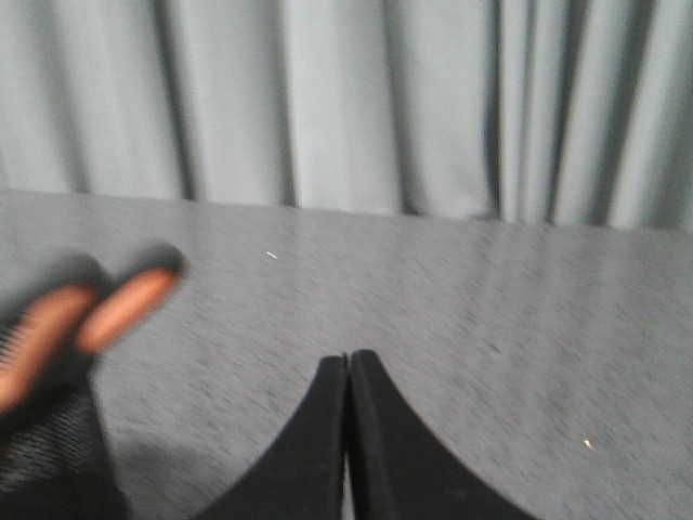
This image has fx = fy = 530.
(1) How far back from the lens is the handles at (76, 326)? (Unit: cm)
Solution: 15.8 cm
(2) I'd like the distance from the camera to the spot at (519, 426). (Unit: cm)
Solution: 30.4 cm
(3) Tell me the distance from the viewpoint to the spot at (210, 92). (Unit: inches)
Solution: 24.6 in
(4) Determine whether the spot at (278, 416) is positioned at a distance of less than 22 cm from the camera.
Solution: No
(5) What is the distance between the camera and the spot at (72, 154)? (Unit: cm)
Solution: 72.7 cm
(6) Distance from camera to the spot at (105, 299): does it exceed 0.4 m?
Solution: No
